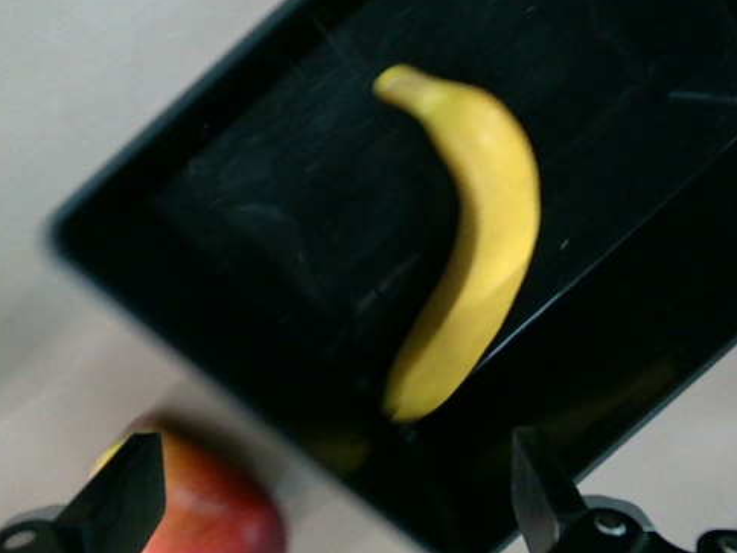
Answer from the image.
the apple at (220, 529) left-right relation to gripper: Left
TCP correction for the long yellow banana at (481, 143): Right: 2.3 inches / up: 3.5 inches
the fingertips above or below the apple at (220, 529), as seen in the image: Above
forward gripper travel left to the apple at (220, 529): 4.7 inches
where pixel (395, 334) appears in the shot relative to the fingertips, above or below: Above
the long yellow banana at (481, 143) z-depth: 11.2 inches
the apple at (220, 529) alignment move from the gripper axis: Left: 2.7 inches / down: 4.1 inches
